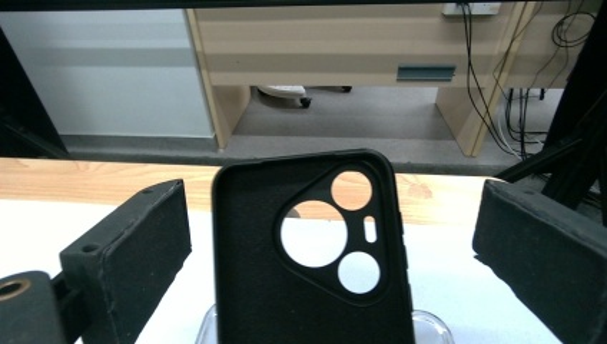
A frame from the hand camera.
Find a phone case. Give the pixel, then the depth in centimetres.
(315, 258), 24.0 centimetres
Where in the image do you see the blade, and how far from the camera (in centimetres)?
Can't see any blade.
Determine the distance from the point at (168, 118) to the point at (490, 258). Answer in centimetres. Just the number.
153.6
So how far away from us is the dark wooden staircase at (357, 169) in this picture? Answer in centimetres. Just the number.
No dark wooden staircase visible.
